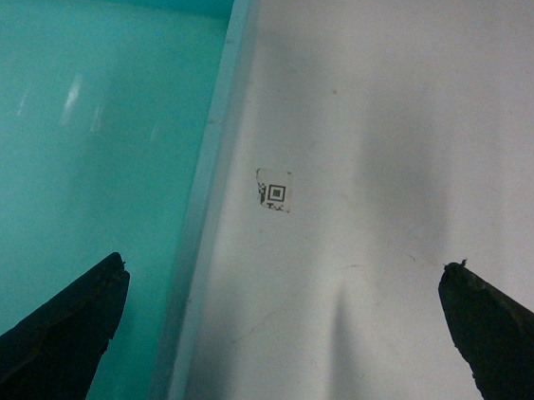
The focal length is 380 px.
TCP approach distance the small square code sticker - 76 millimeters
